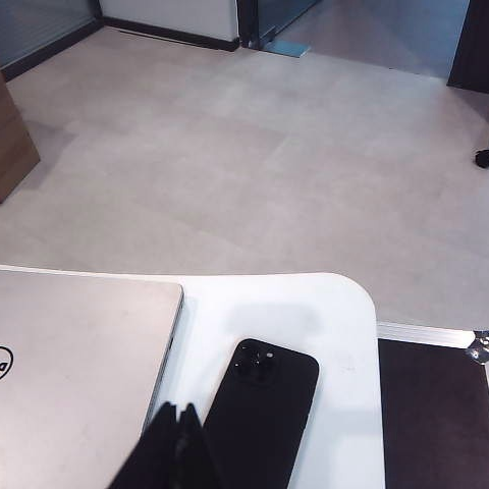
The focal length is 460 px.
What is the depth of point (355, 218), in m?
1.526
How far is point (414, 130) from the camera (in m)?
1.835
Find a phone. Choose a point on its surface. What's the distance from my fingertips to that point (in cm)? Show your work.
Where the fingertips would meet: at (180, 423), depth: about 9.6 cm
Phone: at (255, 423), depth: about 39.0 cm
Ahead = object depth - fingertip depth = 39.0 - 9.6 = 29.4 cm
Right of the fingertips: about 3.5 cm
Down from the fingertips: about 11.4 cm
Straight-line distance = sqrt(ahead^2 + right^2 + down^2) = sqrt(29.4^2 + 3.5^2 + 11.4^2) = 31.7 cm
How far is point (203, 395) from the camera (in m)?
0.421
